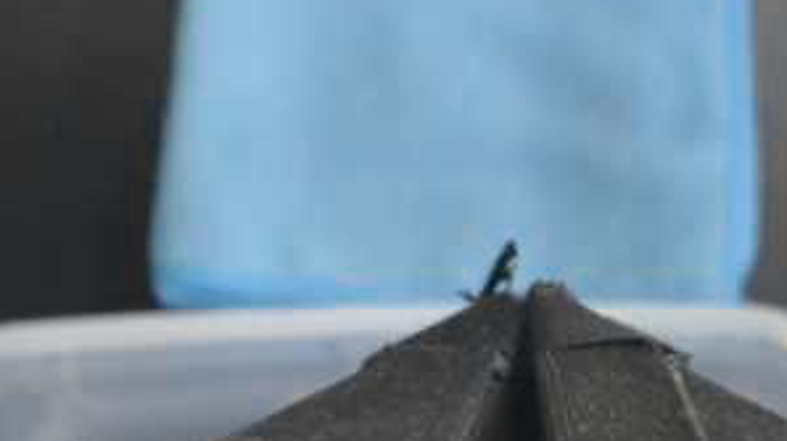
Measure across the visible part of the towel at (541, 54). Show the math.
Real size ≈ 15.4 cm
Opposite edges: (175, 54), (753, 54)
Size in the image = 753 - 175 = 578 px
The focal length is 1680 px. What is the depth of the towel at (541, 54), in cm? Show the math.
Distance = focal length · real size / size in the image = 1680 · 15.4 / 578 = 44.8 cm
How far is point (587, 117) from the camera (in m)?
0.437
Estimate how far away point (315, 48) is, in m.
0.447
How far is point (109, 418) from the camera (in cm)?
40.5
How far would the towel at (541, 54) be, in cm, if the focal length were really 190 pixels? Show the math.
Distance = focal length · real size / size in the image = 190 · 15.4 / 578 = 5.1 cm
